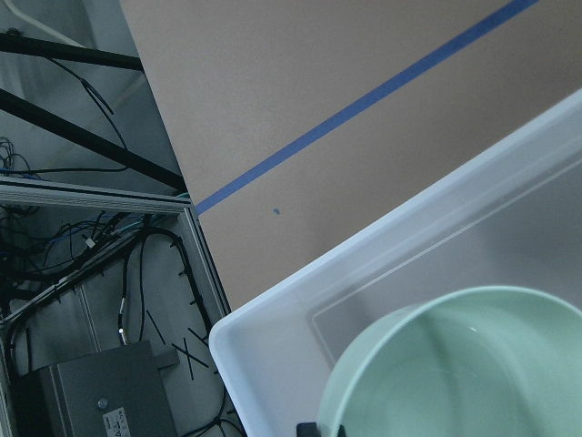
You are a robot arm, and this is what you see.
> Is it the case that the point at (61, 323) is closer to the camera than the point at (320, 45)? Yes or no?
No.
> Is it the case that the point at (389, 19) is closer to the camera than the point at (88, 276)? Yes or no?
Yes.
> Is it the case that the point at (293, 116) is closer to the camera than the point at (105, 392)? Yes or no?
Yes.
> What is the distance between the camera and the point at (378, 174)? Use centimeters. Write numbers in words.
Thirty-one centimetres.
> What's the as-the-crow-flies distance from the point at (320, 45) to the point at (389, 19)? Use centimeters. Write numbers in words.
Six centimetres.
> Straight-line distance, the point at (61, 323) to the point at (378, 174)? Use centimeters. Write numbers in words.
One hundred fifty-eight centimetres.
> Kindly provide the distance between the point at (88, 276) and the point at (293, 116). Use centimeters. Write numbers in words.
One hundred thirty-six centimetres.
